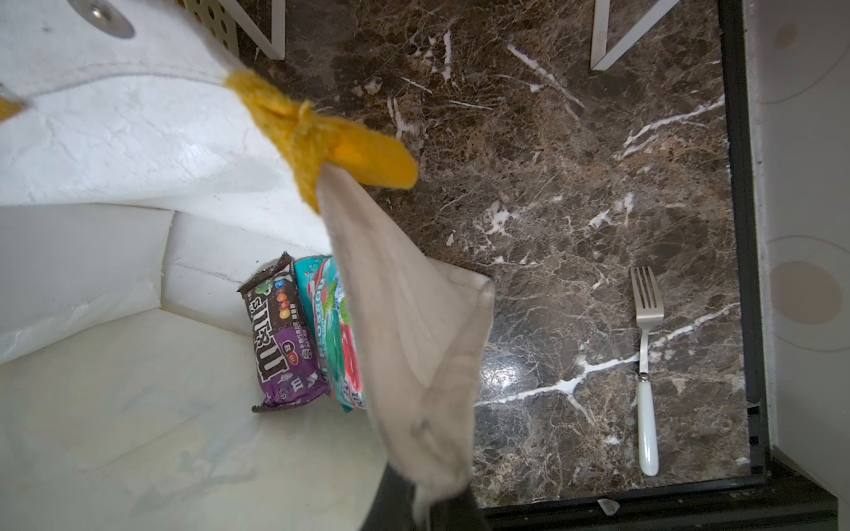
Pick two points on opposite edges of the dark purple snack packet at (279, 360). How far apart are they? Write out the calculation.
Physical span ≈ 11.9 cm
Opposite edges: (255, 274), (293, 407)
Span in the image = √((293 - 255)² + (407 - 274)²) = 138 px
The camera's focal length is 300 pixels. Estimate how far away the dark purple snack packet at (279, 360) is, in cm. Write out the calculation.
Depth = focal length × physical span / span in the image = 300 × 11.9 / 138 = 25.9 cm
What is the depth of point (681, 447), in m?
0.286
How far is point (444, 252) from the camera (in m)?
0.280
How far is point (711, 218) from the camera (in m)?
0.268
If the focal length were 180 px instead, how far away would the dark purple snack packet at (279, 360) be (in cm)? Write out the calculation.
Depth = focal length × physical span / span in the image = 180 × 11.9 / 138 = 15.5 cm
